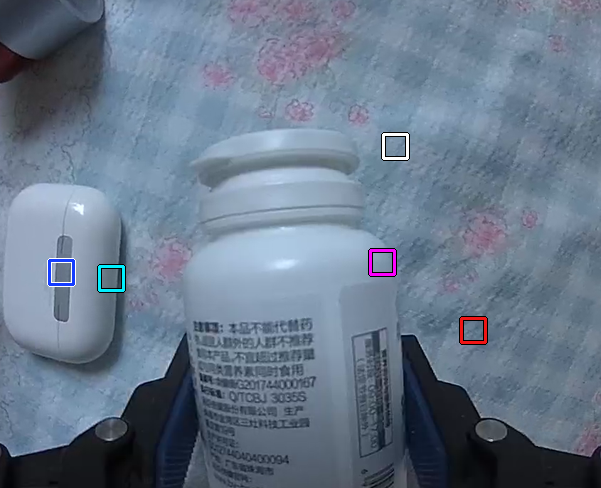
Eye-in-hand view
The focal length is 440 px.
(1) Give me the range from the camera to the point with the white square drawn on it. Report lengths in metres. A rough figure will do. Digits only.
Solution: 0.13
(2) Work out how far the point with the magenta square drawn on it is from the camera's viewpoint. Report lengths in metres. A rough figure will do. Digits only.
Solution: 0.09
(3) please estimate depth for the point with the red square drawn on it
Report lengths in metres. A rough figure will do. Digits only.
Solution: 0.14
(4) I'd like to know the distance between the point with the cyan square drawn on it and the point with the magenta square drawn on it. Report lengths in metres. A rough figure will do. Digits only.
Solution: 0.09
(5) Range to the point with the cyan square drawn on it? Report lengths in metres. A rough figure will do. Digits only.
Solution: 0.13
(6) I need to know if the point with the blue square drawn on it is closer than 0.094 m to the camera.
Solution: nope
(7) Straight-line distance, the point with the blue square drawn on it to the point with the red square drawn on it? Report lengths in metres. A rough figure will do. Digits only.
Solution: 0.14
